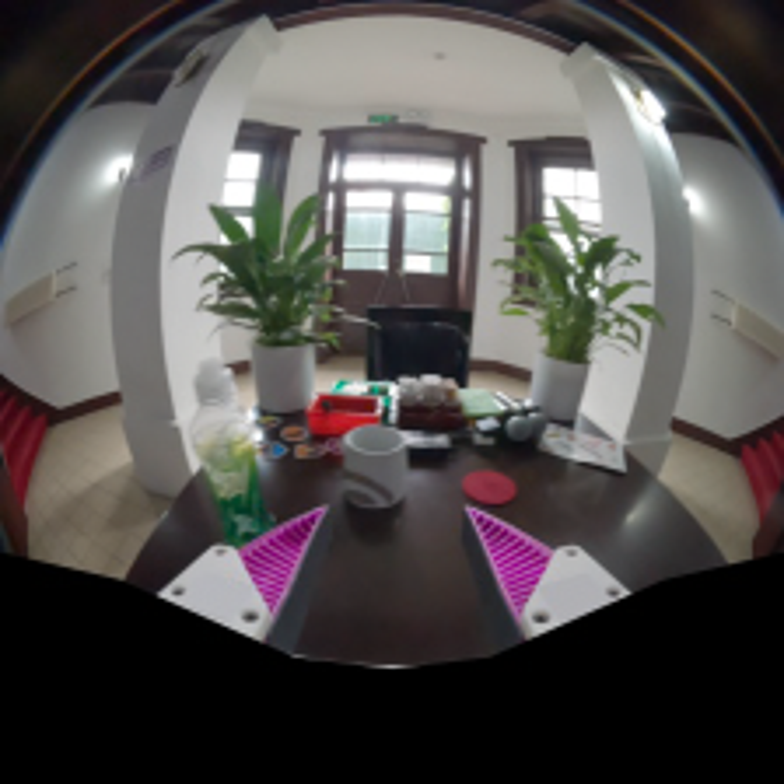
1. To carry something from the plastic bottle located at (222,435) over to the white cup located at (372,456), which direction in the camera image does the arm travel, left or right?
Right
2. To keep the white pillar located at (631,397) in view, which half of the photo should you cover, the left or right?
Left
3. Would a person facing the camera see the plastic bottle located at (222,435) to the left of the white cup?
No
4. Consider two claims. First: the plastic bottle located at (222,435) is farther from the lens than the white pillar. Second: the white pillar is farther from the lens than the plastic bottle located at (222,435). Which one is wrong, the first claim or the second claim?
The first claim
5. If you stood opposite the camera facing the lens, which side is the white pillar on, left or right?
Left
